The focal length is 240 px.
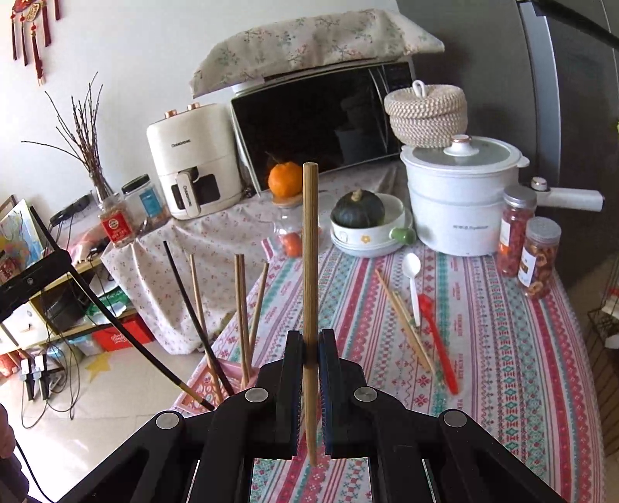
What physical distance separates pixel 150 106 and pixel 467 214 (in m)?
0.988

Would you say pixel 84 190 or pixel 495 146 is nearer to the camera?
pixel 495 146

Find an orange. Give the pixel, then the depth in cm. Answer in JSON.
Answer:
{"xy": [284, 182], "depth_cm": 56.5}

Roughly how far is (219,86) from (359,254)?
459mm

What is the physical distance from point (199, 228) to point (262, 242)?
182mm

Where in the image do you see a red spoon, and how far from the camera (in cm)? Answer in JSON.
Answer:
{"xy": [437, 341], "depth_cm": 36.4}

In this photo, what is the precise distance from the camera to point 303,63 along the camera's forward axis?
52.7 cm

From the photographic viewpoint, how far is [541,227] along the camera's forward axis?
31.3cm

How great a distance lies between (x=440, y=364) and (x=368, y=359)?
0.331 feet

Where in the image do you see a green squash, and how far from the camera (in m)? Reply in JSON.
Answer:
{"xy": [358, 210], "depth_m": 0.536}

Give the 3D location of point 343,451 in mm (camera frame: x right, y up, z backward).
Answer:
(9, -51, -64)

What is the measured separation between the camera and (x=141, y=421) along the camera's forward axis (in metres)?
0.682

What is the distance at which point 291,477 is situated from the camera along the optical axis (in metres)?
0.255

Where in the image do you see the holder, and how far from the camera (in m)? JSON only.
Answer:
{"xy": [232, 368], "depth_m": 0.301}

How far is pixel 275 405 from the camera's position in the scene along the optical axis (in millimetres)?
73

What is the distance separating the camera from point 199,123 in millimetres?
631

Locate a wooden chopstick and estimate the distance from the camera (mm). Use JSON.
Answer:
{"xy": [310, 248], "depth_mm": 123}

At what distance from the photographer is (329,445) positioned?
0.064 metres

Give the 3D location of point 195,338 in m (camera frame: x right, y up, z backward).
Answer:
(-0.341, -0.232, -0.779)

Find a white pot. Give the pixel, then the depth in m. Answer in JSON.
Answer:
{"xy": [460, 201], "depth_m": 0.415}

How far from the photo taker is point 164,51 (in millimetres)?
674

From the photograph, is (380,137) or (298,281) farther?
(380,137)
